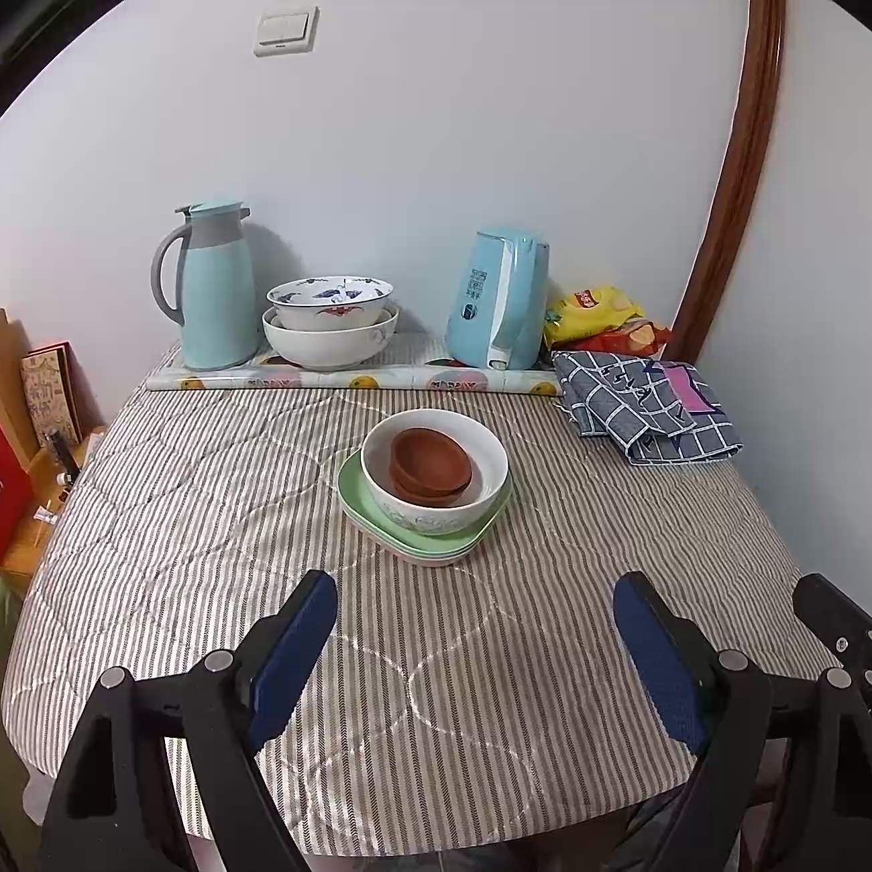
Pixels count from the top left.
What's the depth of the blue kettle @ (499,313) in this frame? Approximately 526 millimeters.
Tell me how far into the scene the white bowl @ (487,455) sits, measured from the camera. Approximately 366 millimeters.
Edge to edge, how wide is the white bowl @ (487,455)? Approximately 120 millimeters.
Calculate the distance from the blue kettle @ (499,313) to the white bowl @ (487,455). Approximately 253 millimeters.
